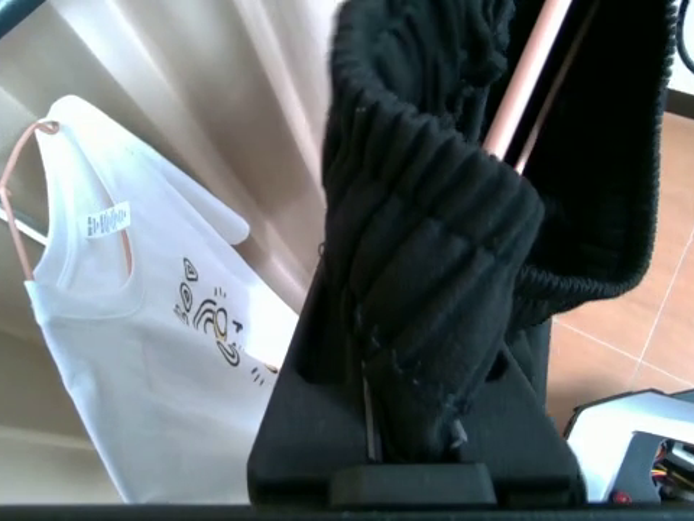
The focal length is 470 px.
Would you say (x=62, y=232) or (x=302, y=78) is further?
(x=302, y=78)

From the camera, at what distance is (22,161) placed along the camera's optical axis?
0.460 meters

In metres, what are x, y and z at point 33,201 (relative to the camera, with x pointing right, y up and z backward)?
(-0.325, 0.061, -0.487)

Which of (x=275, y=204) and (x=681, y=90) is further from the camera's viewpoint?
(x=681, y=90)

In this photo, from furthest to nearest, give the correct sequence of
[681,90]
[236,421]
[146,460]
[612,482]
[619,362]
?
[681,90]
[619,362]
[612,482]
[236,421]
[146,460]

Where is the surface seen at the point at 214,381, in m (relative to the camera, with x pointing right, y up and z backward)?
(-0.133, -0.121, -0.473)

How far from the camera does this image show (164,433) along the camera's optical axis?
1.150 ft

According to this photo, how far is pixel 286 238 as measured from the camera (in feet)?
3.707

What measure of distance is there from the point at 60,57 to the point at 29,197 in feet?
0.475

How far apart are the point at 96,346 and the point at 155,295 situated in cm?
15.8

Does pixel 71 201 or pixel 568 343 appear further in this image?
pixel 568 343

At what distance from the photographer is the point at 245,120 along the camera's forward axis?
778 mm

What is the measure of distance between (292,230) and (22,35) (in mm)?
714

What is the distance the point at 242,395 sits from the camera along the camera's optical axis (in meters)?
0.521

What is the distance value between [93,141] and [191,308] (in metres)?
0.214

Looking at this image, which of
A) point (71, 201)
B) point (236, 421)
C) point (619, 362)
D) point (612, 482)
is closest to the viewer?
point (71, 201)

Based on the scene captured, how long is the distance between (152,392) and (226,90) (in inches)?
19.96

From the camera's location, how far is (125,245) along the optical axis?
438mm

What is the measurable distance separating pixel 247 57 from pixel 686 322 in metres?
1.222

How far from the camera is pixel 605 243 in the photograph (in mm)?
188

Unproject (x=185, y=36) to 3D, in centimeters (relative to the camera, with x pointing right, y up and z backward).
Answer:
(-21.3, 29.6, -62.0)

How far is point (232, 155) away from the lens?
2.764ft

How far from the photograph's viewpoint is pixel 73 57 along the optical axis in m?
0.475
